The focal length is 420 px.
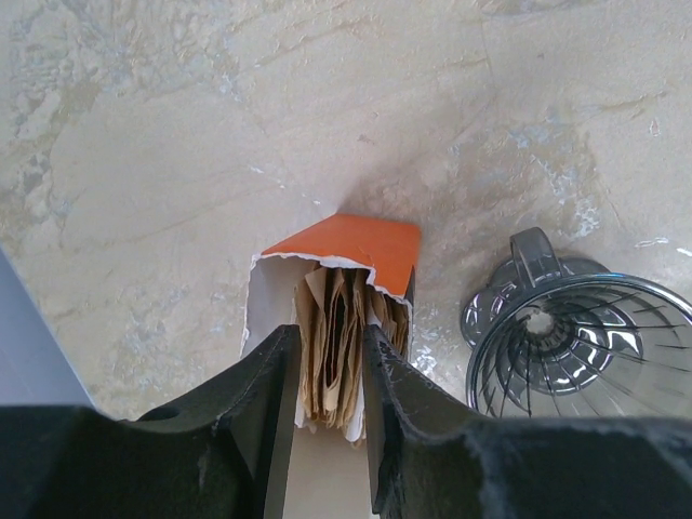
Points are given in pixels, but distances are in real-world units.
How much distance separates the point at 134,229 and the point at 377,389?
0.862 feet

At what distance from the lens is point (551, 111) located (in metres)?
0.234

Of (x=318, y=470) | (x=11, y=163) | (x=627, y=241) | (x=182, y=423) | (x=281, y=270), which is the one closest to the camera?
(x=182, y=423)

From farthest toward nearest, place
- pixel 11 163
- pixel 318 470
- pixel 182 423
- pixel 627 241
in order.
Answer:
1. pixel 11 163
2. pixel 627 241
3. pixel 318 470
4. pixel 182 423

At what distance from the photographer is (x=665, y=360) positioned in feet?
0.634

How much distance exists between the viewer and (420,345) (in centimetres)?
27.7

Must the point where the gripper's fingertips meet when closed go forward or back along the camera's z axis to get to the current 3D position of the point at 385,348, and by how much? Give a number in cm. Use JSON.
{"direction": "back", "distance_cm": 3.3}

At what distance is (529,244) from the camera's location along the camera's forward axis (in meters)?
0.187

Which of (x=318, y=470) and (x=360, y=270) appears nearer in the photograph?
(x=360, y=270)

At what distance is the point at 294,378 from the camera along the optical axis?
129mm

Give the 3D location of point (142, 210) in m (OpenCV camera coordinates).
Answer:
(-0.145, -0.036, 0.289)

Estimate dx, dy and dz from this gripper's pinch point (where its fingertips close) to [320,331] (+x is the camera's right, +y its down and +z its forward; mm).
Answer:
(-4, 2, 15)

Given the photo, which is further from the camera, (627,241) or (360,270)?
(627,241)

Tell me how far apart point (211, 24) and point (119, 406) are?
0.942ft

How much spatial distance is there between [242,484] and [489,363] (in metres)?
0.162

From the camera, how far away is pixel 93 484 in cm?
3.4

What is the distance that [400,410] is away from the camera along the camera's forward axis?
0.242ft

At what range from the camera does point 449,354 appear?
275 mm

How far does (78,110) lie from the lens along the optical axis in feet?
0.920

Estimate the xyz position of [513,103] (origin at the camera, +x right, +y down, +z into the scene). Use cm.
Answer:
(9.1, -9.0, 23.6)

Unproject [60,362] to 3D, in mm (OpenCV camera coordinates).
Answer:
(-235, 80, 336)

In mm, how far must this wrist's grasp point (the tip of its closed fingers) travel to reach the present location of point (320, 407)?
51

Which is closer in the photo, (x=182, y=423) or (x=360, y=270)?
(x=182, y=423)

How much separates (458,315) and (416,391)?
0.192m

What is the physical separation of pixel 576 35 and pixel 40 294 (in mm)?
400

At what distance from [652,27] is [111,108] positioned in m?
0.323

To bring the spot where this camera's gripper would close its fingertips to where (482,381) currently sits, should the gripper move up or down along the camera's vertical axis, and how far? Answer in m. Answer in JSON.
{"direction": "down", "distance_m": 0.031}
